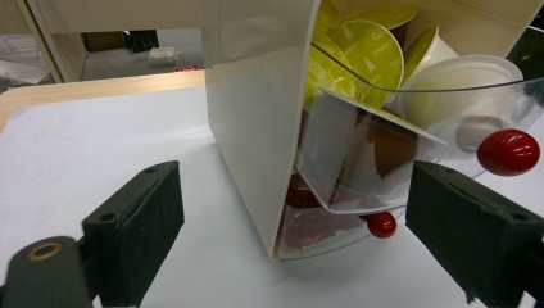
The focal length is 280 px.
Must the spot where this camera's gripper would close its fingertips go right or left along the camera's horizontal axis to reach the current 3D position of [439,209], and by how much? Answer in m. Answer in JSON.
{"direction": "right", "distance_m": 0.039}

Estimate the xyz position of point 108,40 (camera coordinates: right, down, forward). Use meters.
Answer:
(-1.141, -0.793, 1.924)

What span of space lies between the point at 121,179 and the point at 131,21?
1.43m

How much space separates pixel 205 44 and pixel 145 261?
7.22 inches

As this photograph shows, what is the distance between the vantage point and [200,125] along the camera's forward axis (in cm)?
32.0

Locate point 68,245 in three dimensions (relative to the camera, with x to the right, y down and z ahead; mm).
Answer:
(-44, 20, 60)

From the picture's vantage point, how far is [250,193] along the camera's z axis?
0.636 feet

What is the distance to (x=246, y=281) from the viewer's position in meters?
0.20

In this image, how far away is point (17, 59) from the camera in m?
1.59

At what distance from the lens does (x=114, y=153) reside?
10.86 inches

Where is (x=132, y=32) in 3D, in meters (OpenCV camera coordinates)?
(-0.953, -0.831, 1.890)

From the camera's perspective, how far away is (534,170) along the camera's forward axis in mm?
312

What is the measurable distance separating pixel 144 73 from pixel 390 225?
187.1cm

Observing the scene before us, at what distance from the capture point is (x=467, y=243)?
0.234 feet

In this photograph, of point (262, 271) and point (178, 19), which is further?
point (178, 19)

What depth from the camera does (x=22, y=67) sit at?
153.8cm

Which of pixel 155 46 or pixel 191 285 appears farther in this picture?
pixel 155 46

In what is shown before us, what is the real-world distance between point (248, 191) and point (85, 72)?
1927mm

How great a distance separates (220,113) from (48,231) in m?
0.16

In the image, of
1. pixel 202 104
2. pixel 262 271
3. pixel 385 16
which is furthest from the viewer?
pixel 202 104

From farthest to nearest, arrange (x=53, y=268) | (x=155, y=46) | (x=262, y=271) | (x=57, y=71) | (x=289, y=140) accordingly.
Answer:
(x=155, y=46) → (x=57, y=71) → (x=262, y=271) → (x=289, y=140) → (x=53, y=268)

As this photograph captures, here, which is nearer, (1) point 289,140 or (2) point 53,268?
(2) point 53,268

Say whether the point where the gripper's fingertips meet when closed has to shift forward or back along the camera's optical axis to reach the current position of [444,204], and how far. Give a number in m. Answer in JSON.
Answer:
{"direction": "back", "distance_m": 0.035}

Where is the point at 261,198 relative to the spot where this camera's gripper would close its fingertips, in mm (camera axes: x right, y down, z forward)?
(-17, 20, 62)

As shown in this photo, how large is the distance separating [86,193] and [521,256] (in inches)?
10.97

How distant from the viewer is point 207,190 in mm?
251

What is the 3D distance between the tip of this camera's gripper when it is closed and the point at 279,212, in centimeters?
4.6
